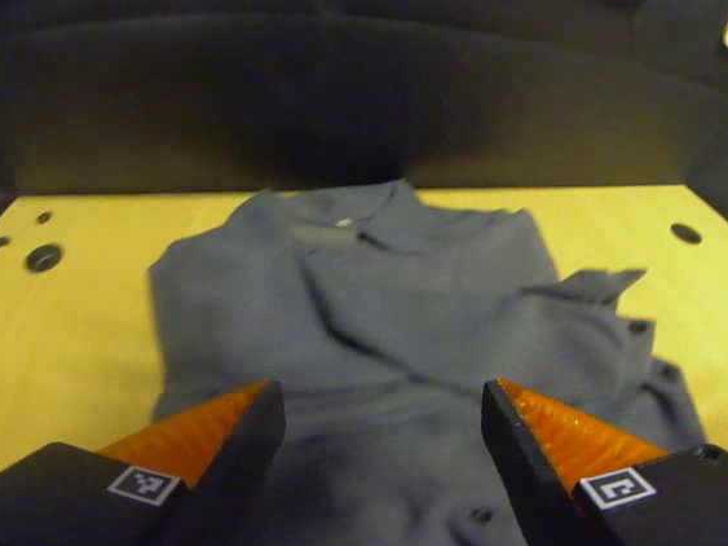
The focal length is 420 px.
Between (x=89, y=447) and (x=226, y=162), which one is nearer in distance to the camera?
(x=89, y=447)

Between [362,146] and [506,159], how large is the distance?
0.177 m

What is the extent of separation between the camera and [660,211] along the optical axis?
0.497 metres

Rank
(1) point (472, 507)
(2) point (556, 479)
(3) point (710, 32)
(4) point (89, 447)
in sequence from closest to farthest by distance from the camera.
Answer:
(2) point (556, 479) < (1) point (472, 507) < (4) point (89, 447) < (3) point (710, 32)

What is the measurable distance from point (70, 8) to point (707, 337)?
707 millimetres

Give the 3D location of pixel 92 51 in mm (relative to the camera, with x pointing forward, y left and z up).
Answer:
(267, 258, 214)

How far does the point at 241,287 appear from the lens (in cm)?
34.3

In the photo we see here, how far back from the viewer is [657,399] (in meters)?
0.250

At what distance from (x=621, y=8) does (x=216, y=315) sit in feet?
1.606

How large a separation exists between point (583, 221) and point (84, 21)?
610 millimetres

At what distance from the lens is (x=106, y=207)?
1.548ft

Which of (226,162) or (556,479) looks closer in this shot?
(556,479)

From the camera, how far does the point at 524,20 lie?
0.918ft

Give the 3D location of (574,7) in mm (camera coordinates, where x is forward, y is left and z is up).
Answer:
(263, -191, 264)

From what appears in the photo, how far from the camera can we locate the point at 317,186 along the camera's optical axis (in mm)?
481

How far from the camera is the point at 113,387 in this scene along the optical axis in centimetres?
27.7

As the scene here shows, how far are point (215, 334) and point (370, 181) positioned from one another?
0.906 ft

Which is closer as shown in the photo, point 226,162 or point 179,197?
point 226,162

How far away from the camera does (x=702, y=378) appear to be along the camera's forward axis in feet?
0.914

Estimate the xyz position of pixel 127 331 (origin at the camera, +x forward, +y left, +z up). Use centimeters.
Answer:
(32.6, 21.0, -6.8)

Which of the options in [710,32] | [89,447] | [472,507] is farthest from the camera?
[710,32]

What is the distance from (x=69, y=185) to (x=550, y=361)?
59.5 cm

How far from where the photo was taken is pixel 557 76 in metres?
0.340
